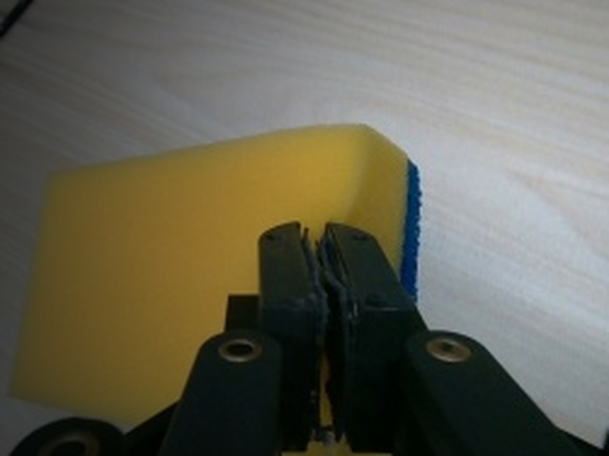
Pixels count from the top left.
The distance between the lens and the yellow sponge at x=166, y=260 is 14.2 centimetres.
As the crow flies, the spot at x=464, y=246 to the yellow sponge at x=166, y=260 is 10.4 centimetres.
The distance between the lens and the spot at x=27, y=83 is 25.4 centimetres.
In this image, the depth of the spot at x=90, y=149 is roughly 23.1 centimetres.
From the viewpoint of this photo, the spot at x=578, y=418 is 16.2 centimetres away.
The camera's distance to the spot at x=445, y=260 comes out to 18.7 centimetres.
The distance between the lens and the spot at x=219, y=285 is 12.7 centimetres.
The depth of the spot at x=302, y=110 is 22.1 centimetres.
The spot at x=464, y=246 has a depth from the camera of 18.8 centimetres.
